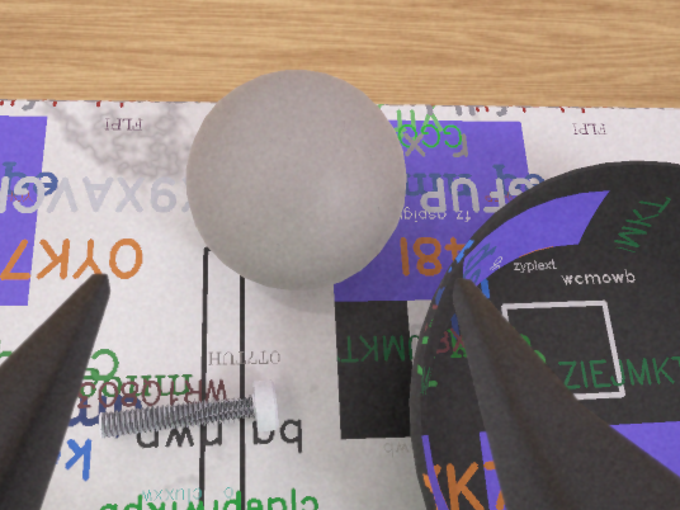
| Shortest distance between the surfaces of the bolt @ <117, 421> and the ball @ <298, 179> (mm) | 29 millimetres |
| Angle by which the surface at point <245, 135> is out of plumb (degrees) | 64° |
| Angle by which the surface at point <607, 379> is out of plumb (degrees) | 90° |
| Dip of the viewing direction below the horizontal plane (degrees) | 73° |
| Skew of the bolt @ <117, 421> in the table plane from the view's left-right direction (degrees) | 8° |
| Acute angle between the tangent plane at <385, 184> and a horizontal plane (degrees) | 49° |
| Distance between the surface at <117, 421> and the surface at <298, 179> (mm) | 94 millimetres |
